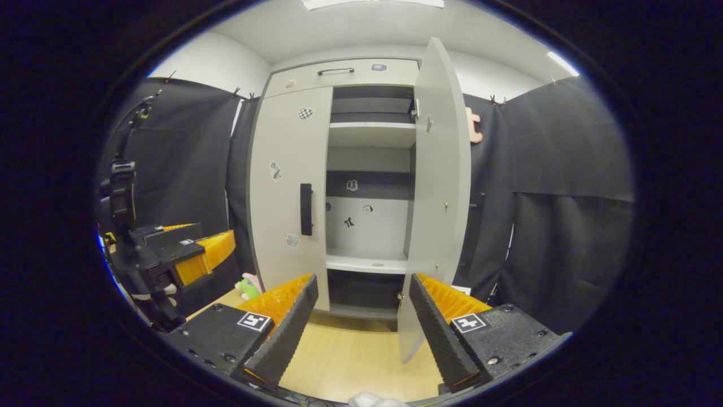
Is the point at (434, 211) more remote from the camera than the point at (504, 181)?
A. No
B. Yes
A. No

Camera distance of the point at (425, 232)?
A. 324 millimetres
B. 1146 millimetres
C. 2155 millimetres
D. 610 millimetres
A. 324 millimetres

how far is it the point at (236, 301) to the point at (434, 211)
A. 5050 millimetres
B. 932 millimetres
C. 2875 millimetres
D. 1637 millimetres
B. 932 millimetres

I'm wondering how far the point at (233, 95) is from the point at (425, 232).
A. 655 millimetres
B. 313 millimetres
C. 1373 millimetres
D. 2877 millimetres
C. 1373 millimetres

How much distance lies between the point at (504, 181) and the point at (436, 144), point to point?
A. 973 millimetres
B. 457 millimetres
A. 973 millimetres

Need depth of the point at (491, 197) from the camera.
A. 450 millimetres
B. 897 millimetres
B. 897 millimetres

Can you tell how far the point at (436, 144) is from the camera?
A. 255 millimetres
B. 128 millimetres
A. 255 millimetres

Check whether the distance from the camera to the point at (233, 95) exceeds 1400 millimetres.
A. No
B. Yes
A. No

